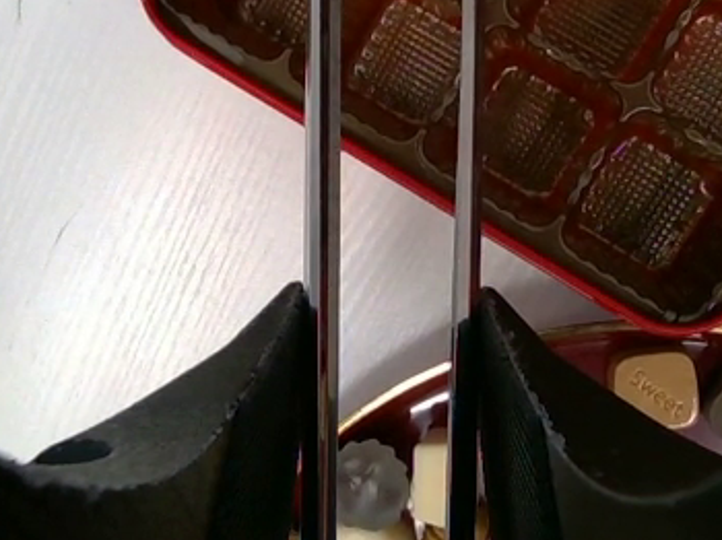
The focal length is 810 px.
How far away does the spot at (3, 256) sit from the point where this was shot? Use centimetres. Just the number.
30.1
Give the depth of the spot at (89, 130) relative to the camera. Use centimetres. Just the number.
28.7
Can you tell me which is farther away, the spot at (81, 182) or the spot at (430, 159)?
spot at (81, 182)
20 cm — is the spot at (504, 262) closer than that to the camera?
no
